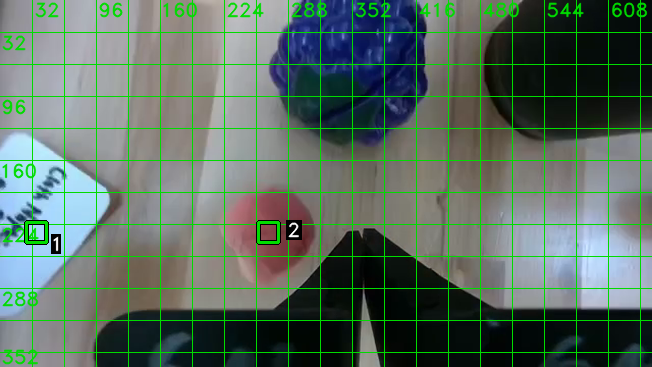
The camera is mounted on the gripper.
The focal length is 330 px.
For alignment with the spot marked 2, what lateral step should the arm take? Left: 30 mm.
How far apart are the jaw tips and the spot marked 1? Approximately 99 mm.
